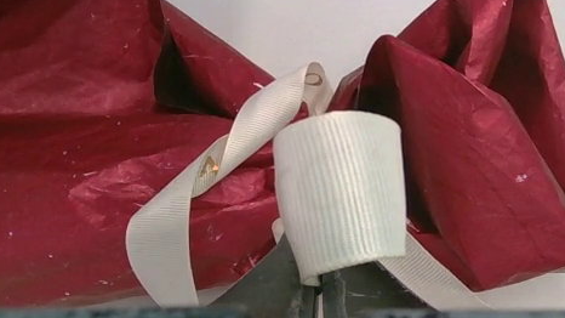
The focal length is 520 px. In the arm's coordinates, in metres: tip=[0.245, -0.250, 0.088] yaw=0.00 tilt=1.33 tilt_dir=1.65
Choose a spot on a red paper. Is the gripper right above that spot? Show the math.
Red paper: at (34, 91)
Where the gripper would land: (383, 275)
Offset right in the picture ≈ -0.147 m
Offset up in the picture ≈ 0.081 m
Picture right, in the arm's axes = (cos(yaw), sin(yaw)) = (cos(0.00), sin(0.00)) = (1.000, 0.000)
Picture up, in the arm's axes = (-sin(yaw), cos(yaw)) = (0.000, 1.000)
Move = offset right × picture right + offset up × picture up = -0.147 × (1.000, 0.000) + 0.081 × (0.000, 1.000) = (-0.147, 0.081) m
Target = tip + move = (0.245, -0.250) + (-0.147, 0.081) = (0.098, -0.169) m
Distance to move = √((-0.147)² + 0.081²) = 0.168 m
Lined up (within 0.02 m)? 0.168 ≥ 0.02, so no
